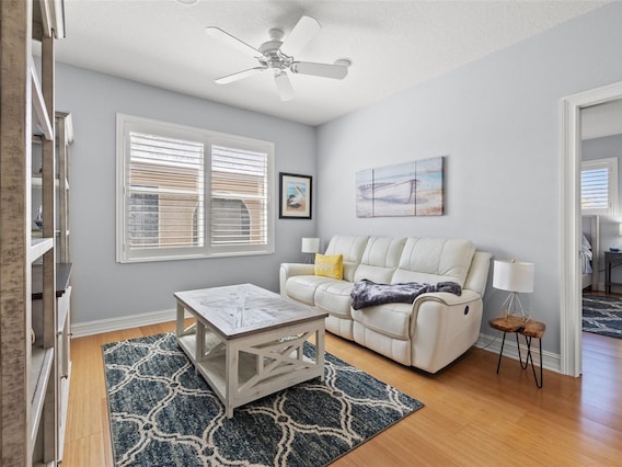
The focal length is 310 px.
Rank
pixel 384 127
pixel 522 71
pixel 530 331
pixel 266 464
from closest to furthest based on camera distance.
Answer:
1. pixel 266 464
2. pixel 530 331
3. pixel 522 71
4. pixel 384 127

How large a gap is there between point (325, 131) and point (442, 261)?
285 centimetres

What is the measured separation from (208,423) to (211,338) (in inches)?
39.5

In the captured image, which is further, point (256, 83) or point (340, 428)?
point (256, 83)

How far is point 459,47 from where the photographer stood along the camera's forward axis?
2767 mm

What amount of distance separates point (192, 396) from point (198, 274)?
2009mm

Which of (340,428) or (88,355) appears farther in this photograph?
(88,355)

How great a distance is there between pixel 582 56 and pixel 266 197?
141 inches

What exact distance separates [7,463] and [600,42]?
364 centimetres

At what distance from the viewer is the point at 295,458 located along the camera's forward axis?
1.55 m

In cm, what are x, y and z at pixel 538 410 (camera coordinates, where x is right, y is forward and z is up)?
(143, 194, -111)

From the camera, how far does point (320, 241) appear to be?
491 cm

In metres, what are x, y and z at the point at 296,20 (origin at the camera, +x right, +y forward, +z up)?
(-0.11, 2.40, 1.64)

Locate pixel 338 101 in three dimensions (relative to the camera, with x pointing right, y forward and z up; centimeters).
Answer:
(36, 402, 171)

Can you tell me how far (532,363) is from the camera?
239cm

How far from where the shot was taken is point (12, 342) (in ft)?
1.83

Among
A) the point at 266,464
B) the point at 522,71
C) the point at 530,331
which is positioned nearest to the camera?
the point at 266,464

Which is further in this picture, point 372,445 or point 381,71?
point 381,71

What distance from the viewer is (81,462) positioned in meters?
1.54

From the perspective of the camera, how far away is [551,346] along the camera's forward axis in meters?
2.51

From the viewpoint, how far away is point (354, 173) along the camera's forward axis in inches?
171

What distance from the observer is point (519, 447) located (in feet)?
5.34

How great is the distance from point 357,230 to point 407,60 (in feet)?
6.95
